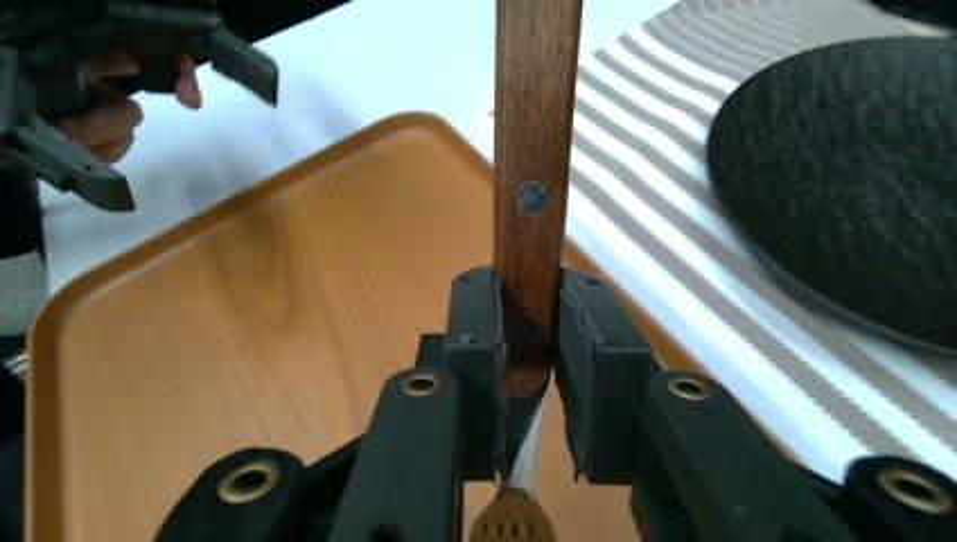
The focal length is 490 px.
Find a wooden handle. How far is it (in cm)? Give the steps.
Position in the image: (522, 256)
Endpoints: (495, 185), (568, 186)
Span in the image = √((568 - 495)² + (186 - 185)²) = 73 px
Physical span ≈ 1.2 cm
Distance from the camera = focal length × physical span / span in the image = 490 × 1.2 / 73 = 8.1 cm
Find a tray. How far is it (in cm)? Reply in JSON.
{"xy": [224, 344], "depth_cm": 25.6}
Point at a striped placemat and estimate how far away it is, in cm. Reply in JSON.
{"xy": [852, 396], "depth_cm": 19.5}
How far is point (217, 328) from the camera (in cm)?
26.3
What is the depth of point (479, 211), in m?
0.281
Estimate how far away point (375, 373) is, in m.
0.232
